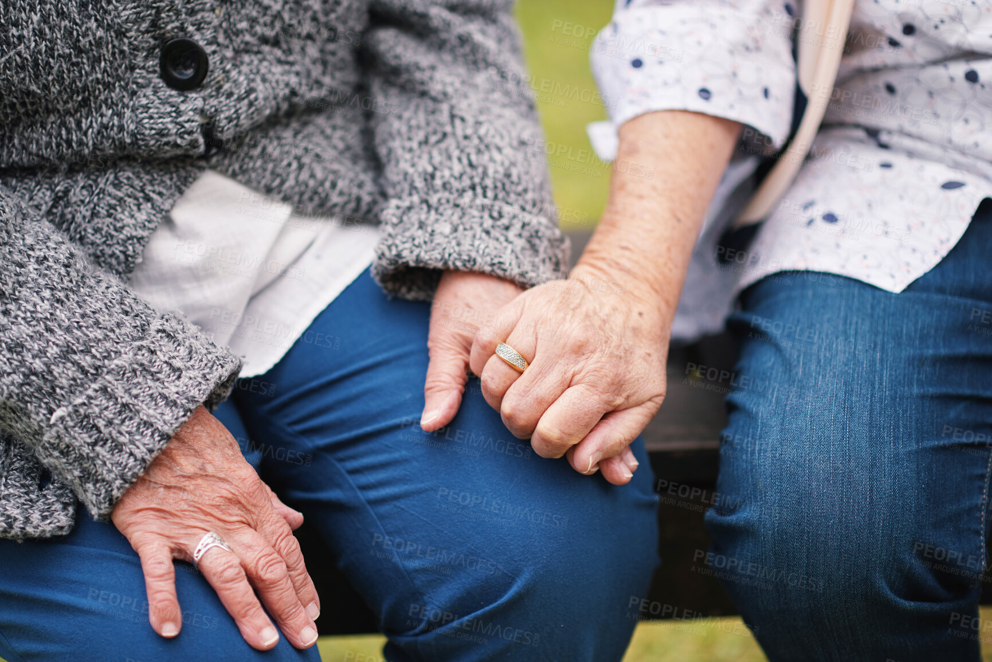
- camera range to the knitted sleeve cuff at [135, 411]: 52.0 cm.
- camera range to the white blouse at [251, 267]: 62.7 cm.
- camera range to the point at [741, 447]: 63.4 cm.
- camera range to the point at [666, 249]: 65.2 cm.
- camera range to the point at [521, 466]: 60.5 cm.
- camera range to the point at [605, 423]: 59.6 cm.
